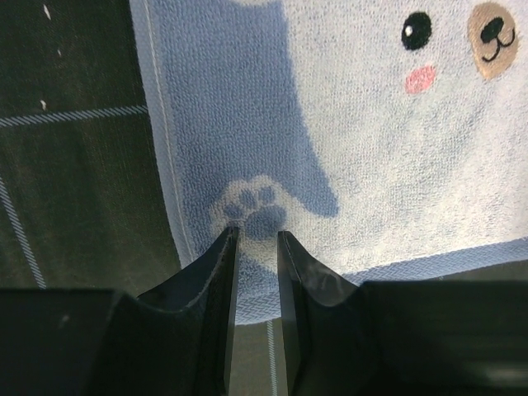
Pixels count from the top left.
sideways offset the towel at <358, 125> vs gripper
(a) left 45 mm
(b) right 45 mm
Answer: b
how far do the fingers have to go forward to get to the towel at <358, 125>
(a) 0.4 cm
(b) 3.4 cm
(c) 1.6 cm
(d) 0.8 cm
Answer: b
